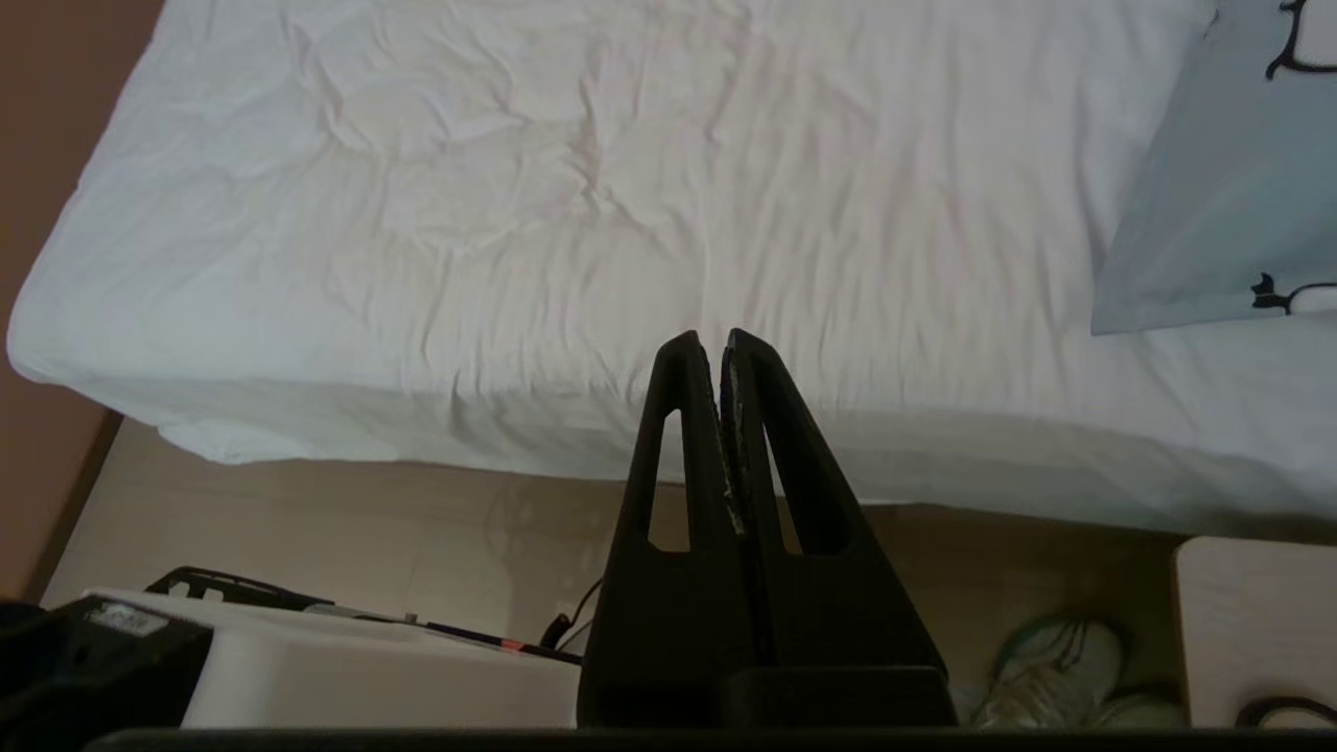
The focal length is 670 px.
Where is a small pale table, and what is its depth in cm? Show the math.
Position in the image: (1252, 628)
Endpoints: (1256, 541), (1256, 699)
Size in pixels = 699 - 541 = 158 px
True size ≈ 9.5 cm
Distance = focal length · true size / size in pixels = 670 · 9.5 / 158 = 40.3 cm
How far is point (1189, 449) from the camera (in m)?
0.426
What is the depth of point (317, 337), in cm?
77.3
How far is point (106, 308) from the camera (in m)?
0.976
